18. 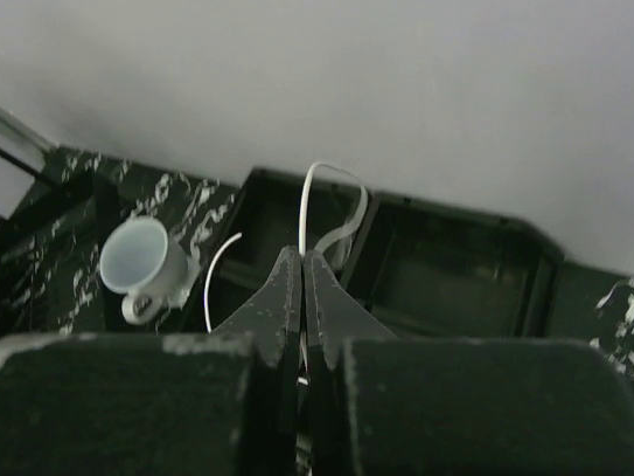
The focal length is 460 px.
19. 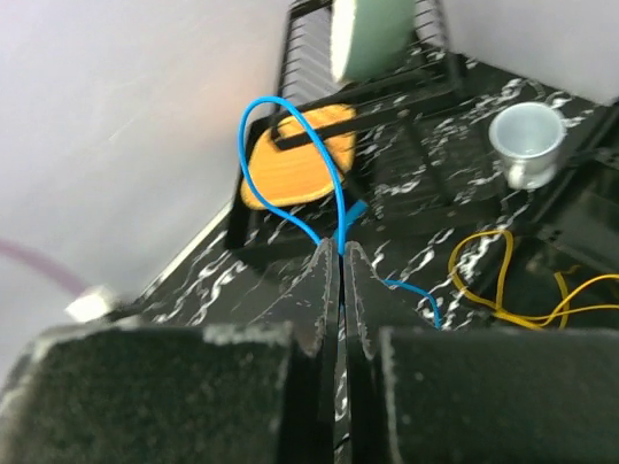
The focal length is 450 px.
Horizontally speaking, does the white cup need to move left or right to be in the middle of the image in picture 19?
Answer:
Left
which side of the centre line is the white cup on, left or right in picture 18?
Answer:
Left
